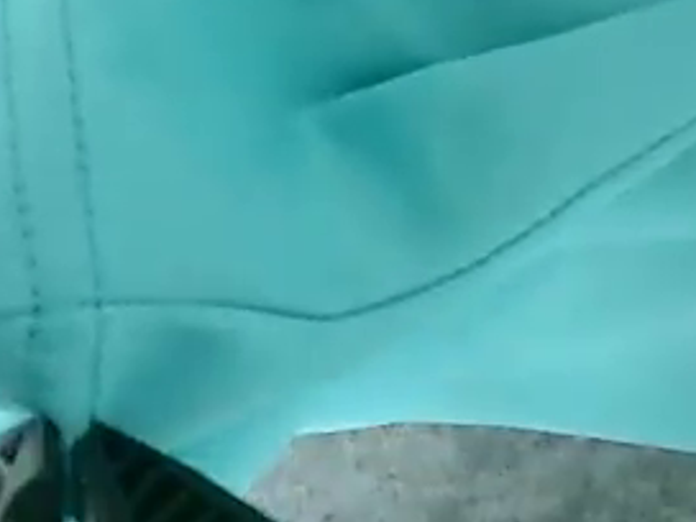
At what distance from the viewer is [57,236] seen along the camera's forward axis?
0.446ft

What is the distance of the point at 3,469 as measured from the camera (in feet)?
0.371

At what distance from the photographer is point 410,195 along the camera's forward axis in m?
0.155

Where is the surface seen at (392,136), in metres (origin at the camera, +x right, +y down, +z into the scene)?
(0.006, -0.016, 0.154)

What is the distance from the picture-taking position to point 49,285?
0.136 meters

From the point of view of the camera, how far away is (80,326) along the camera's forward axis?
0.137 metres

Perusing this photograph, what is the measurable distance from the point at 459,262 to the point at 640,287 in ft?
0.120

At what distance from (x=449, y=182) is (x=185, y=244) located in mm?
36

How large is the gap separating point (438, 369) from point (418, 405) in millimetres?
12

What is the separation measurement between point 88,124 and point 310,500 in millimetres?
102

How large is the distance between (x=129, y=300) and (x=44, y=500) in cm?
3.1

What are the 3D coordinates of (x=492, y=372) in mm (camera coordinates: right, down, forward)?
(23, 18, 191)

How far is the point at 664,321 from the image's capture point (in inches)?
7.28

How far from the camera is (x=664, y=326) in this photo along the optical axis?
0.186 meters

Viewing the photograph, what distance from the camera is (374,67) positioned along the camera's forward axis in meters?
0.155

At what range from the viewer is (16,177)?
0.135 metres

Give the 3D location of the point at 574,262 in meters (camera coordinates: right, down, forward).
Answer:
(0.032, 0.000, 0.172)
